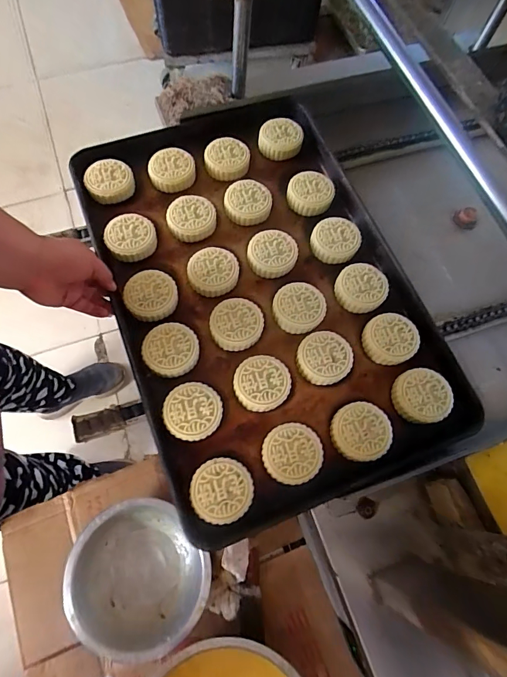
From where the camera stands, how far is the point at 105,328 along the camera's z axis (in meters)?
1.23

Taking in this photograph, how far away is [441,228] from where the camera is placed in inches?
27.30

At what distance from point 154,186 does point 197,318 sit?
24.2 centimetres

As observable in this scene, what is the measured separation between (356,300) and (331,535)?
0.34m

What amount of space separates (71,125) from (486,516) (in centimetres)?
185.7

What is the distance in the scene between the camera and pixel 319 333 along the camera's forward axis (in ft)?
1.71

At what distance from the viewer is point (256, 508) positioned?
1.442 ft

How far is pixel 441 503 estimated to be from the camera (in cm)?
46.7

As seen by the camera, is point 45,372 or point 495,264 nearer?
point 495,264

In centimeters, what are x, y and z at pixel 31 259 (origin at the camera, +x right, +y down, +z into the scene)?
(-24.2, -8.6, 41.3)

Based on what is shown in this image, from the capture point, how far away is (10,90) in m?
1.59

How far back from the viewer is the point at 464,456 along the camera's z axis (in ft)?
1.50

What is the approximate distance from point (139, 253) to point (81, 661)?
56.8 centimetres

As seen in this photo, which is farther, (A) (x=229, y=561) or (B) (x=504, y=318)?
(B) (x=504, y=318)

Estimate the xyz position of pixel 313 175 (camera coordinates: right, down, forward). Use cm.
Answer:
(9.4, -25.5, 60.8)

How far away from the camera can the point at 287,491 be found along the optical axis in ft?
1.49

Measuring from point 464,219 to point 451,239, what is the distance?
0.124 ft

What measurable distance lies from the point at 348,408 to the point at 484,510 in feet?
0.61

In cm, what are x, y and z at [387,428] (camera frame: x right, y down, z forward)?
(16.5, 11.1, 47.6)

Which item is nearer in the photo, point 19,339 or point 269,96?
point 269,96

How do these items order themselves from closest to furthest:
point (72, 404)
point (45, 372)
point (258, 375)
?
point (258, 375), point (45, 372), point (72, 404)

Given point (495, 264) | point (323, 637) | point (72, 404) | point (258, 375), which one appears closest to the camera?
point (258, 375)

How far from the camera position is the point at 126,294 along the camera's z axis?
516 mm
